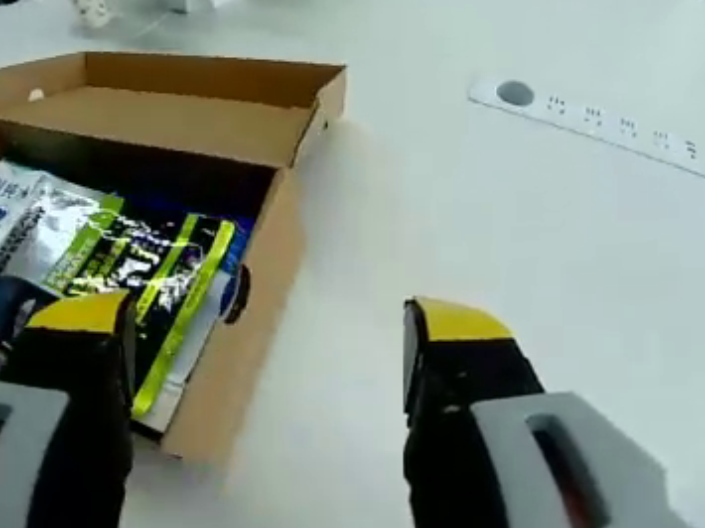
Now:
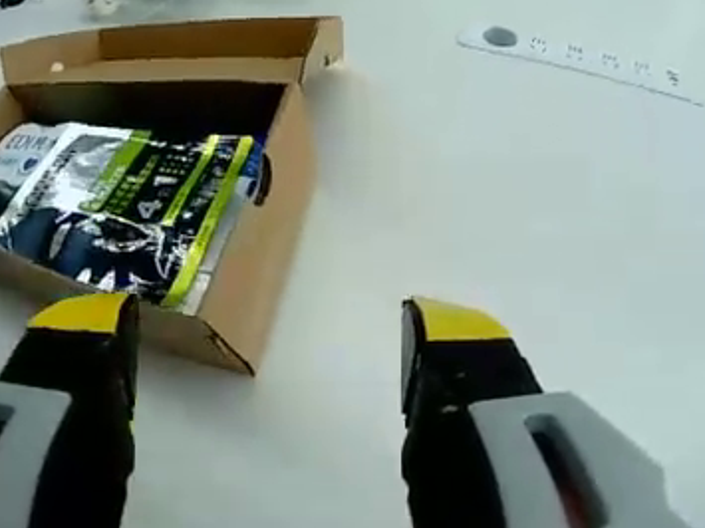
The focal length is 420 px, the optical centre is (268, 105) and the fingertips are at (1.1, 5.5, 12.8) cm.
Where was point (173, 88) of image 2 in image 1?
[155, 150]
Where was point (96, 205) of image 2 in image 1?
[62, 283]
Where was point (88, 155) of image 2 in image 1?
[58, 218]
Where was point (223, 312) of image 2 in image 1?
[187, 441]
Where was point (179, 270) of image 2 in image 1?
[146, 376]
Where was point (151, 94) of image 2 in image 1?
[131, 150]
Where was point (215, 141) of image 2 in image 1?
[193, 222]
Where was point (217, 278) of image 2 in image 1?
[187, 394]
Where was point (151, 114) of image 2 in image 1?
[130, 171]
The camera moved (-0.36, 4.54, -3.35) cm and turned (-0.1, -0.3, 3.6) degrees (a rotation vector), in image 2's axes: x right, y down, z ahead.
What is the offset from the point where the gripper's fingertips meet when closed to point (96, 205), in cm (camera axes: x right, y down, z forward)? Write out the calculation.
Same point in image 1: (62, 283)
Lens distortion: too large to triangulate
Depth ≈ 23.2 cm
Right of the camera ≈ -10.3 cm
Down from the camera ≈ 6.0 cm
From the fingertips = (right, down, depth) − fingertips = (-10.3, 6.0, 23.2) − (1.1, 5.5, 12.8) = (-11.4, 0.5, 10.4) cm
Between the fingers? no
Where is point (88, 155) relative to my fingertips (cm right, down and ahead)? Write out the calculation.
Same point in image 1: (58, 218)
Lens distortion: too large to triangulate
Depth ≈ 27.2 cm
Right of the camera ≈ -12.5 cm
Down from the camera ≈ 3.5 cm
From the fingertips = (right, down, depth) − fingertips = (-12.5, 3.5, 27.2) − (1.1, 5.5, 12.8) = (-13.6, -2.0, 14.4) cm
Between the fingers? no
